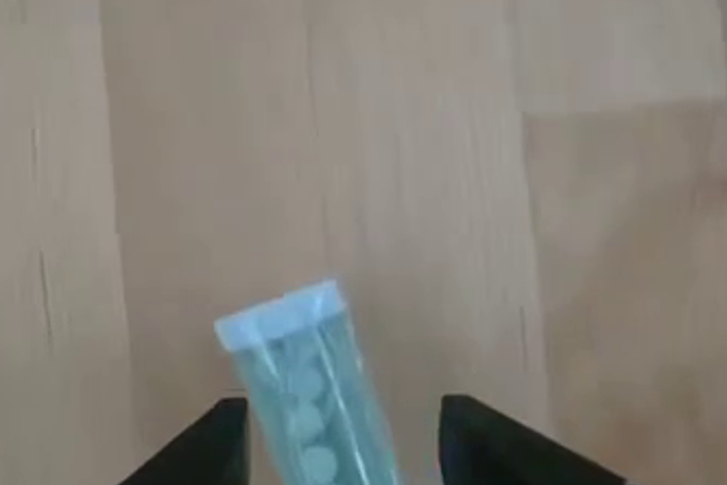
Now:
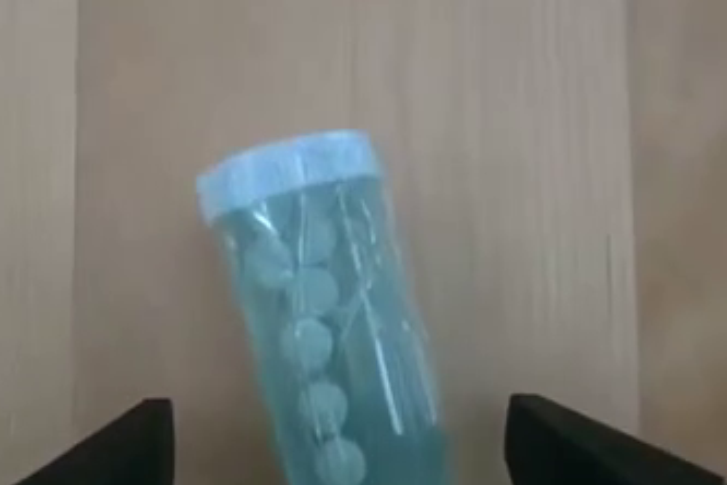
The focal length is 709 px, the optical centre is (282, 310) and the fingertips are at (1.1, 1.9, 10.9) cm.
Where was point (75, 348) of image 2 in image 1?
[137, 430]
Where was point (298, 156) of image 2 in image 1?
[286, 311]
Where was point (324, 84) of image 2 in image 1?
[301, 228]
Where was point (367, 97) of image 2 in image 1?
[335, 232]
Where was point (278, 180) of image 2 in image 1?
[272, 328]
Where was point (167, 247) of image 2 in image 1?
[195, 356]
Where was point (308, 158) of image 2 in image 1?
[294, 312]
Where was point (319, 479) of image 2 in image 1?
out of view
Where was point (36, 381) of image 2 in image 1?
[112, 454]
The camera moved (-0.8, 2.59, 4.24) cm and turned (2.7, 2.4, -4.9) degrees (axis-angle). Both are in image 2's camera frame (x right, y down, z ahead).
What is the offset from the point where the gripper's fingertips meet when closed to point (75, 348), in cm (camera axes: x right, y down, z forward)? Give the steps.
Match in image 1: (137, 430)
Lens distortion: small
Corrected for the turn = (137, 430) rotated by (-2.7, -2.4, 4.9) degrees = (93, 452)
Parallax in y = 452 - 348 = 104 px
Pixels from centre = 452 - 310 = 142 px
Depth = (focal length * move down - pixels from centre * move ahead) / parallax = (709 * 2.59 - 142 * 4.24) / 104 = (1836.31 - 602.08) / 104 = 1234.23 / 104 = 11.9 cm
Right of the camera = (x - centre x) * depth / focal length = (75 - 282) * 11.9 / 709 = -3.5 cm
Down from the camera = (y - centre y) * depth / focal length = (348 - 310) * 11.9 / 709 = 0.6 cm
From the fingertips = (right, down, depth) - fingertips = (-3.5, 0.6, 11.9) - (1.1, 1.9, 10.9) = (-4.6, -1.3, 1.0) cm
Between the fingers? maybe
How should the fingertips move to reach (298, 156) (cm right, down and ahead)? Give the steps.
Match in image 1: (286, 311)
Lens distortion: small
Corrected for the turn = (286, 311) rotated by (-2.7, -2.4, 4.9) degrees = (255, 343)
Parallax in y = 343 - 156 = 187 px
Pixels from centre = 343 - 310 = 33 px
Depth = (focal length * move down - pixels from centre * move ahead) / parallax = (709 * 2.59 - 33 * 4.24) / 187 = (1836.31 - 139.92) / 187 = 1696.39 / 187 = 9.1 cm
Right of the camera = (x - centre x) * depth / focal length = (298 - 282) * 9.1 / 709 = 0.2 cm
Down from the camera = (y - centre y) * depth / focal length = (156 - 310) * 9.1 / 709 = -2.0 cm
From the fingertips = (right, down, depth) - fingertips = (0.2, -2.0, 9.1) - (1.1, 1.9, 10.9) = (-0.9, -3.9, -1.8) cm
Between the fingers? no
